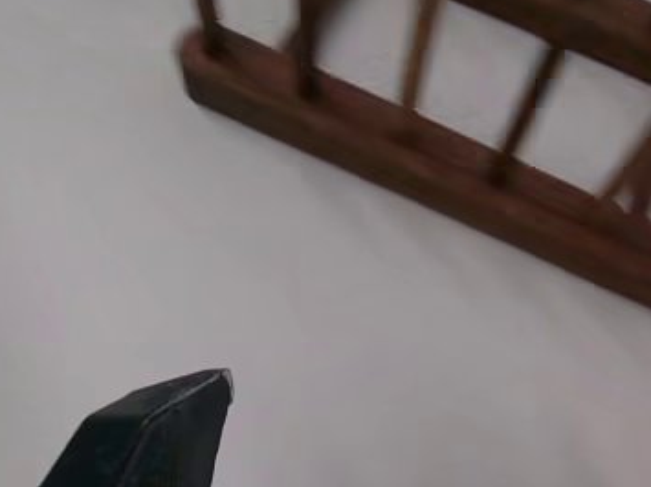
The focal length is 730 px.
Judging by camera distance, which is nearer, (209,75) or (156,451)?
(156,451)

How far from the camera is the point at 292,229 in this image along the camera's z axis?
0.857 ft

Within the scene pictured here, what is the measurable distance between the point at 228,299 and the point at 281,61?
93mm

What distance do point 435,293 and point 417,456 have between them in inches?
2.27

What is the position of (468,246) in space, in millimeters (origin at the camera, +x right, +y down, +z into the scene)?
(52, 1, 259)

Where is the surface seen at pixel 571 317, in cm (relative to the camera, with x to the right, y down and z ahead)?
(8.7, 2.6, 24.8)

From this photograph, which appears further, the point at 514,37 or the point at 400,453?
the point at 514,37

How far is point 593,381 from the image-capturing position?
0.781 ft

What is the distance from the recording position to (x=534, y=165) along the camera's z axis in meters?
0.280

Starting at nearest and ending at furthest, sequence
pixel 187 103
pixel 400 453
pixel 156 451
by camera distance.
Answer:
pixel 156 451 < pixel 400 453 < pixel 187 103

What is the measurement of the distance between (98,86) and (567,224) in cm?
17.8

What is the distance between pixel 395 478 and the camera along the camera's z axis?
222 mm

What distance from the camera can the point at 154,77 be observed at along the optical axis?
285 millimetres

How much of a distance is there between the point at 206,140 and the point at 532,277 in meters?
0.129

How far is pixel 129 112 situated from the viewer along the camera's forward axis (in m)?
0.278

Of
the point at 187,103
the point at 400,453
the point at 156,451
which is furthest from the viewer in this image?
the point at 187,103

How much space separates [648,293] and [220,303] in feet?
0.490

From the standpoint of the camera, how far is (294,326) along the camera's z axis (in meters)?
0.245

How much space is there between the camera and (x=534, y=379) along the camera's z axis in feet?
0.781

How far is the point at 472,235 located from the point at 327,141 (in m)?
0.062

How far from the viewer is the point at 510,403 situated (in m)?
0.234

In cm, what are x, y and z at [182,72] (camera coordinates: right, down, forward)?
(-5.1, -6.1, 27.5)
